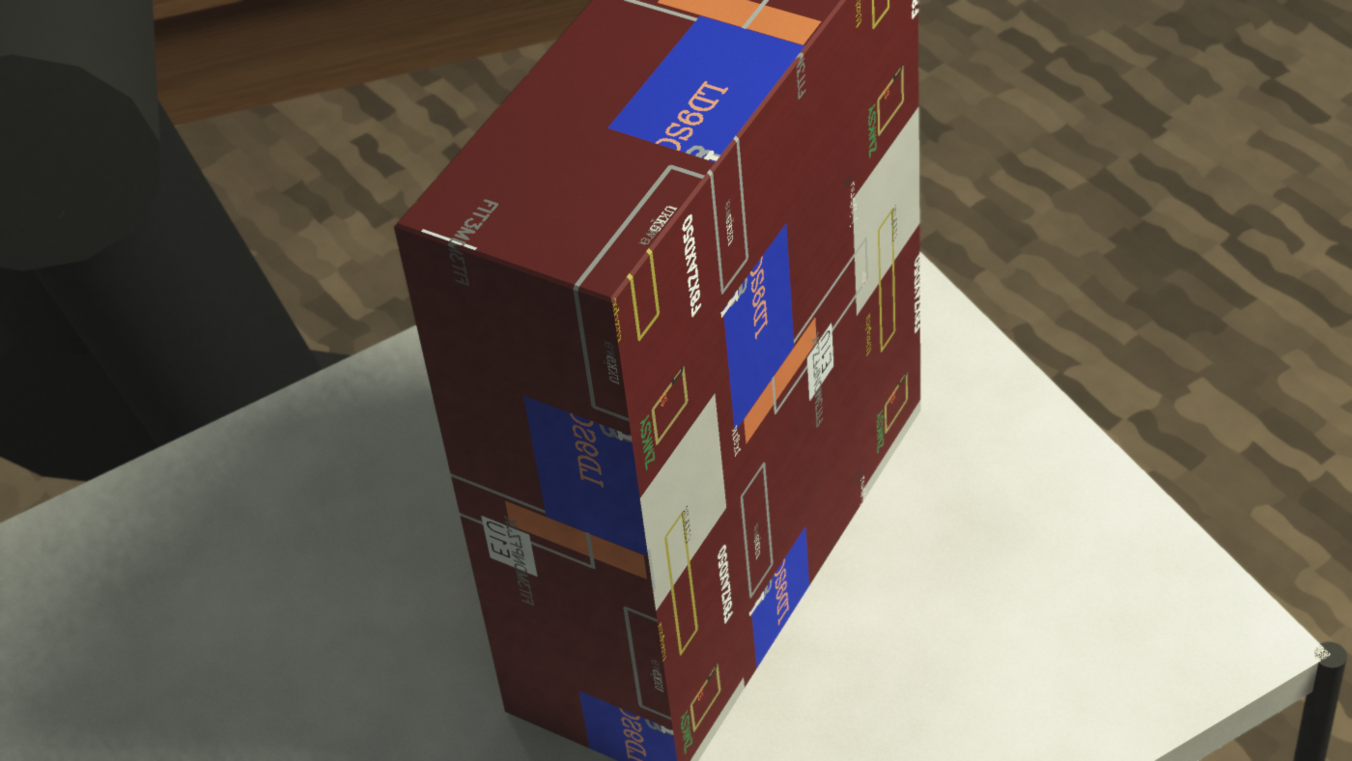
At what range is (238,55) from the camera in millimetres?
2487

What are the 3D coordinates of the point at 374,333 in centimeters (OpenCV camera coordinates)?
(-27.9, -4.3, 222.2)

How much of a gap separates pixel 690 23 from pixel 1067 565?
0.223 m

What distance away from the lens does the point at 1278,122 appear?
2.318 m

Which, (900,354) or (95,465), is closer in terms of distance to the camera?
(900,354)

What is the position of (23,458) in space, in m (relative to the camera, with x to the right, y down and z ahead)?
(-0.306, 0.036, 1.128)

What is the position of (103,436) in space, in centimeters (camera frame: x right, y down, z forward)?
(-26.8, 2.6, 112.7)

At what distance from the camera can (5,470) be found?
214.3cm

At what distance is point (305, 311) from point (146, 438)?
1123 millimetres

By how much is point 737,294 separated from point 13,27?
14.90 inches

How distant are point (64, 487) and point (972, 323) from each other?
147.6 centimetres

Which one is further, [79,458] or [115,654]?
[79,458]

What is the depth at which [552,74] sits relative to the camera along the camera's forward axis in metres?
0.593

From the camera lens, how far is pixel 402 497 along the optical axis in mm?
766

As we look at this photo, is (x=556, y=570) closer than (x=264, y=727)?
Yes

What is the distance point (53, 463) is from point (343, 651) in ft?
1.483

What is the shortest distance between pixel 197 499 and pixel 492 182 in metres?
0.248

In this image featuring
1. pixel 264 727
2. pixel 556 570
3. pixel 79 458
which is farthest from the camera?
pixel 79 458

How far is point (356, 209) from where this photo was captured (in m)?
2.339

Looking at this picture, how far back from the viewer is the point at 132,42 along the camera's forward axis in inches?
35.55

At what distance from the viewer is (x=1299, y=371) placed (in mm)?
2100

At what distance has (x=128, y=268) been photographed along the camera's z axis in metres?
0.959

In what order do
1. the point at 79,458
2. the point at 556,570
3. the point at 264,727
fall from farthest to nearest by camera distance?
the point at 79,458 → the point at 264,727 → the point at 556,570
